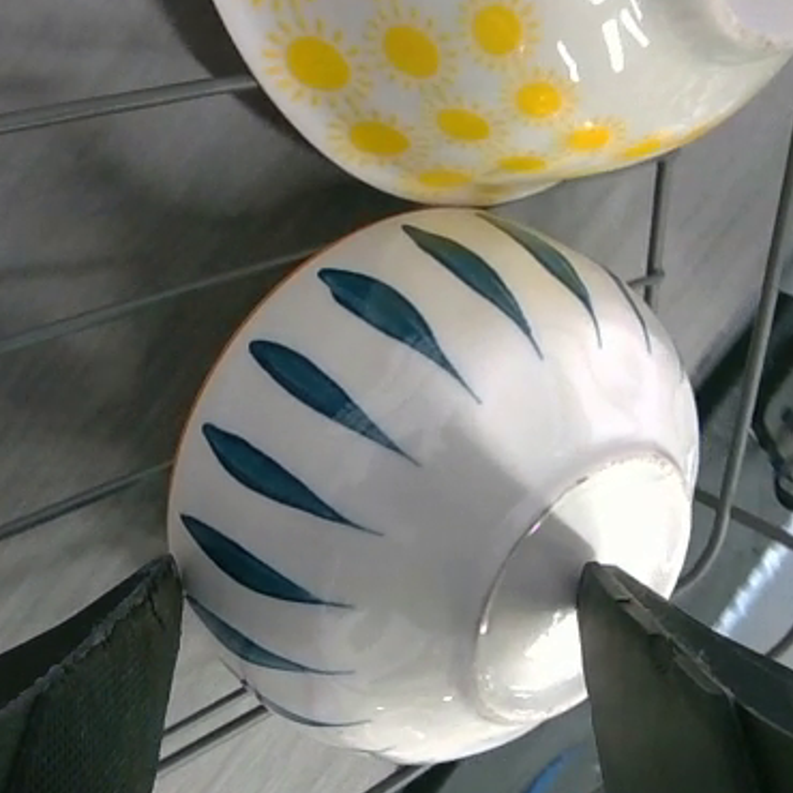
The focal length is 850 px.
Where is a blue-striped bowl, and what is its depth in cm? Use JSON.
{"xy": [449, 419], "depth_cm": 12.8}
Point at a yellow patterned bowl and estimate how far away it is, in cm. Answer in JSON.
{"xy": [461, 71], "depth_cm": 11.1}
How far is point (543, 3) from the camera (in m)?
0.100
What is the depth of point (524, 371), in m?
0.131
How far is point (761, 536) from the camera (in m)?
0.362
